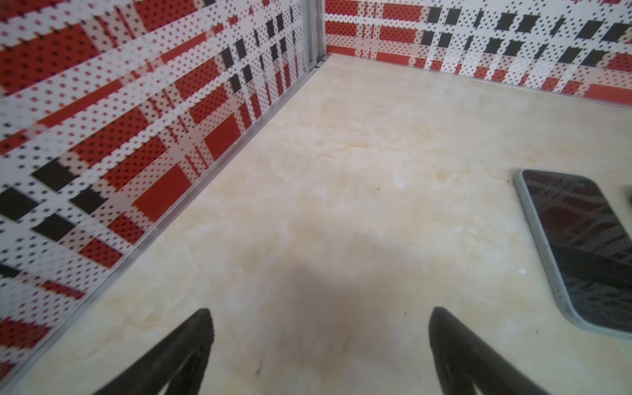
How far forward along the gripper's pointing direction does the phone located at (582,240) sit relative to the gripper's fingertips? ~9.4 cm.
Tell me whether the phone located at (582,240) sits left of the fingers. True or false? False.
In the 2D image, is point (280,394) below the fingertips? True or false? True.
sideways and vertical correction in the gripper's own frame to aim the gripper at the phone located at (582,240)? Right: 23.3 cm and down: 3.3 cm.
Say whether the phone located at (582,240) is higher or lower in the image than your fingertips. Higher.
